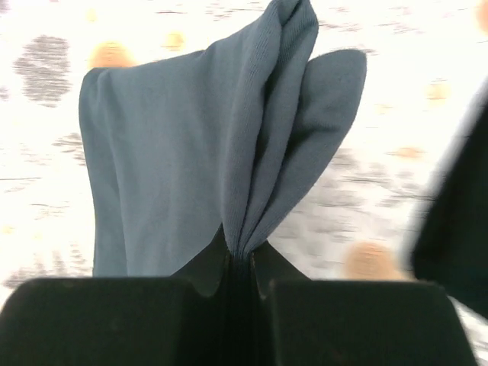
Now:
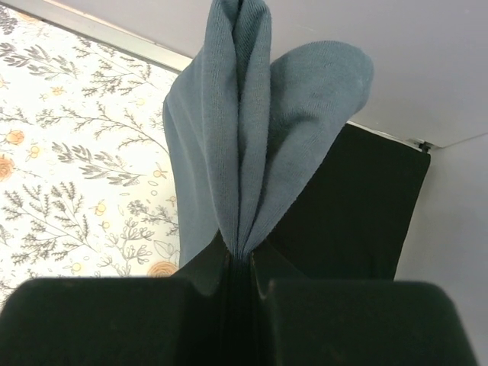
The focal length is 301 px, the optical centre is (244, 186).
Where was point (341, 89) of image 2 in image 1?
moved
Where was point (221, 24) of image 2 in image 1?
moved
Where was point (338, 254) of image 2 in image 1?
out of view
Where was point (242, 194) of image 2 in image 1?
moved
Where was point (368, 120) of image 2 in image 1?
out of view
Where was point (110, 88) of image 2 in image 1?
out of view
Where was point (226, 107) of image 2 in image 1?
moved
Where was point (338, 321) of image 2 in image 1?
on the gripper
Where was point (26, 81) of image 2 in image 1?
out of view
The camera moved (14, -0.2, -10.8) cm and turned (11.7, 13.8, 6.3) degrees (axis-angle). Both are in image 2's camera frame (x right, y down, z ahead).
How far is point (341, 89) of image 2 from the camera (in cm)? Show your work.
Same point in image 1: it moved, so can't triangulate
Estimated depth ≈ 11.3 cm
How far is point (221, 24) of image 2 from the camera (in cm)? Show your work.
Same point in image 1: it moved, so can't triangulate
Estimated depth ≈ 10.1 cm
